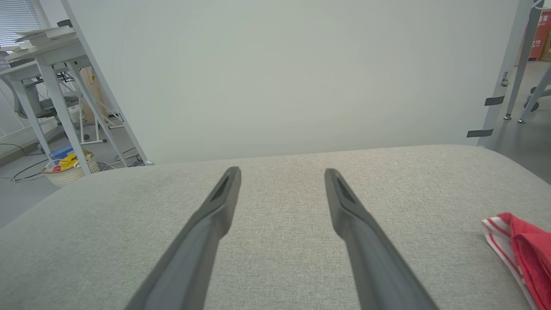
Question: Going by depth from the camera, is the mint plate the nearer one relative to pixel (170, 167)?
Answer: There isn't a mint plate in this view.

